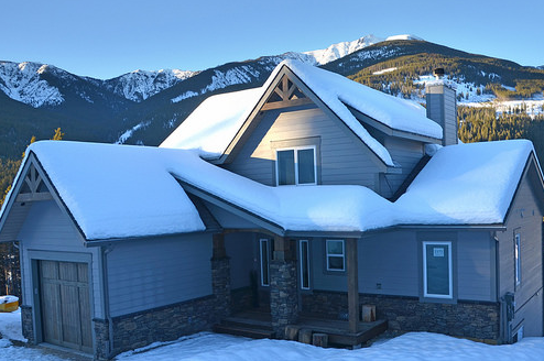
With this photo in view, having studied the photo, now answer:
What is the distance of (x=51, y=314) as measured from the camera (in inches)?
510

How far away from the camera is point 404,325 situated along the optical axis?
12.1 meters

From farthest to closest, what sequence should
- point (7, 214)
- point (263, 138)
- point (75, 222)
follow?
point (263, 138) → point (7, 214) → point (75, 222)

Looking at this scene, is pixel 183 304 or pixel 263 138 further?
pixel 263 138

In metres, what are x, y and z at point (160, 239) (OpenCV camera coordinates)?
(-2.93, 1.55, 12.34)

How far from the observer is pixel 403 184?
13.9m

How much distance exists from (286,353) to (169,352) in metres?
2.91

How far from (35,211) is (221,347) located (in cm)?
628

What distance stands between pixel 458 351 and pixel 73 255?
31.2ft

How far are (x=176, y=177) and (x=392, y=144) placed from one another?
256 inches

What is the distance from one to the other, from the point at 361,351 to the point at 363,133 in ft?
19.3

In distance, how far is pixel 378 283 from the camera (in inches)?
500

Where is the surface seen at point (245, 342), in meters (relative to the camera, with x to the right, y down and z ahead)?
(-0.67, 4.07, 11.57)

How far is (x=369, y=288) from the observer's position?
42.1 ft

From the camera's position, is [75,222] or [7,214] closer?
[75,222]

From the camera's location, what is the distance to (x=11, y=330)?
14.6 metres

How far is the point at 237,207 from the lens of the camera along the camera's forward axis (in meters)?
12.3

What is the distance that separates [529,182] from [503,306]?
17.2 ft

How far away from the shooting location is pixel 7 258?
166 feet

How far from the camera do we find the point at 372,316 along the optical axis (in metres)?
12.3

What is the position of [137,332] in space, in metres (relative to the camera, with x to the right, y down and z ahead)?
(-3.35, 3.80, 11.66)

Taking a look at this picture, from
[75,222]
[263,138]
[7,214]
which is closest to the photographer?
[75,222]
